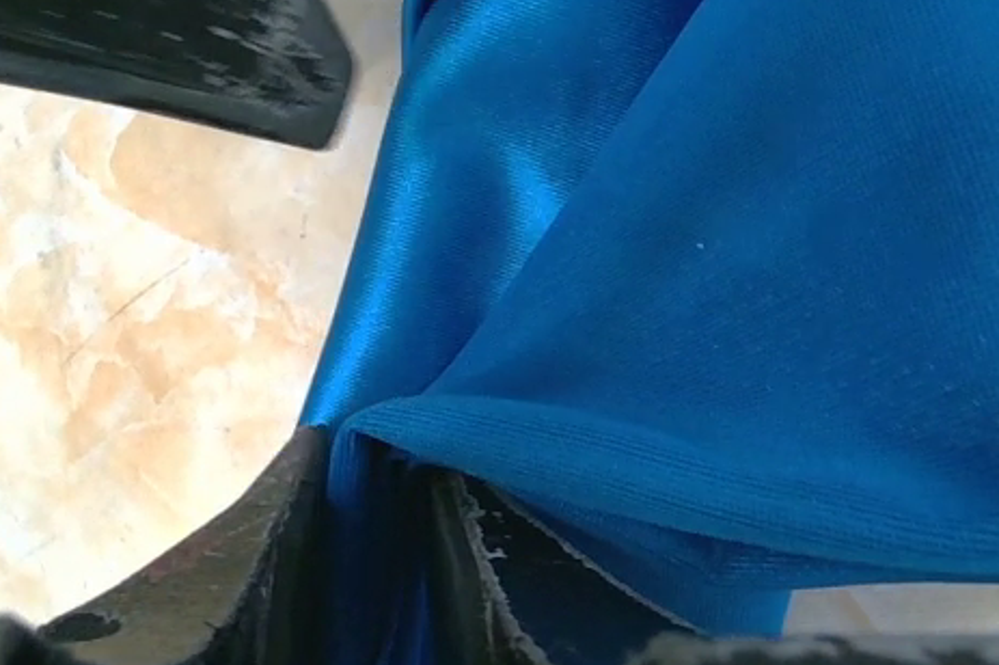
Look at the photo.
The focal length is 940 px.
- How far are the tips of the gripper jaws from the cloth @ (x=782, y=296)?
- about 6.4 centimeters
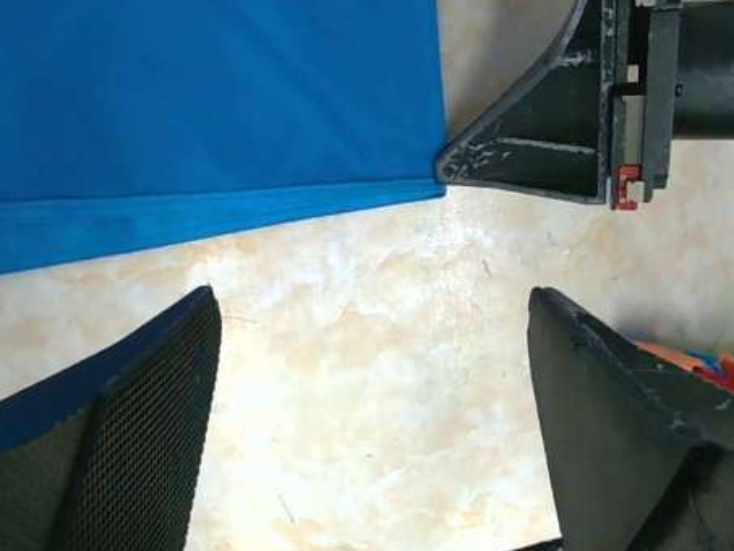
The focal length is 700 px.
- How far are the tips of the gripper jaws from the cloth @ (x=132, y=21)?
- about 20.4 centimeters
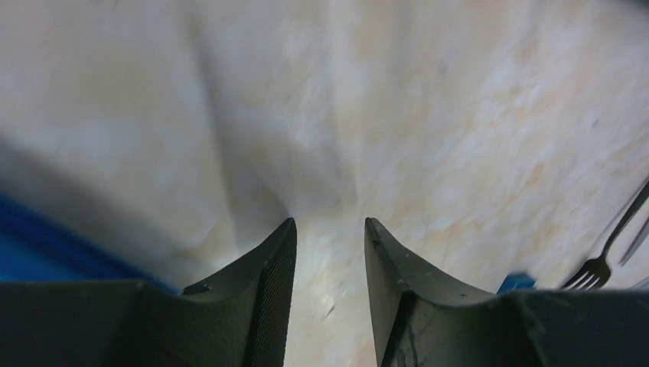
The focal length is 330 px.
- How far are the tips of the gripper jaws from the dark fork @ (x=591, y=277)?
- about 33.9 centimeters
